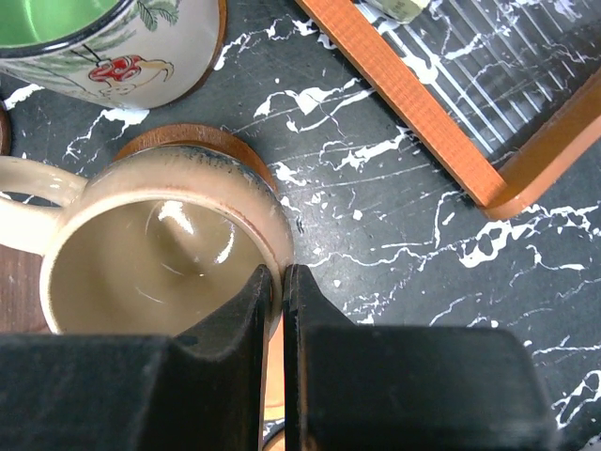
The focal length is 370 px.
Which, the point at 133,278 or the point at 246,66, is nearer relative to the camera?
the point at 133,278

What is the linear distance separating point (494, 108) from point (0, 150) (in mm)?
305

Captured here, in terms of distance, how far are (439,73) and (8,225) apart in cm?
24.0

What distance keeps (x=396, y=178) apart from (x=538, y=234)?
11.6 centimetres

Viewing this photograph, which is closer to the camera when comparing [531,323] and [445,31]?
[445,31]

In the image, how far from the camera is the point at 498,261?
0.869ft

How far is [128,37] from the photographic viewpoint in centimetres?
11.5

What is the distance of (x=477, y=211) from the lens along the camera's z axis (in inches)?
10.08

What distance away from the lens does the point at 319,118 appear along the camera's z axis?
23.3cm

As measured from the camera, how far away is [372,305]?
0.26 meters

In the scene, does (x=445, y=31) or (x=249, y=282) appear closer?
(x=249, y=282)

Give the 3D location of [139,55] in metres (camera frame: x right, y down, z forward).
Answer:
(-0.058, -0.062, 0.131)

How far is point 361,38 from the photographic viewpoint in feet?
0.67

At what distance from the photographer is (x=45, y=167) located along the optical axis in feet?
0.48

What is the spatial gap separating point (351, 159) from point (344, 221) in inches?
1.61

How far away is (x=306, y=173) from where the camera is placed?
23.8 centimetres

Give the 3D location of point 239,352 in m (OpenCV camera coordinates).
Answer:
(-0.010, 0.020, 0.061)

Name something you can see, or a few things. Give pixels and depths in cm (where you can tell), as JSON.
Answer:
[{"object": "tan mug", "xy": [160, 254], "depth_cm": 18.7}, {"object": "wood coaster", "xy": [192, 139]}]
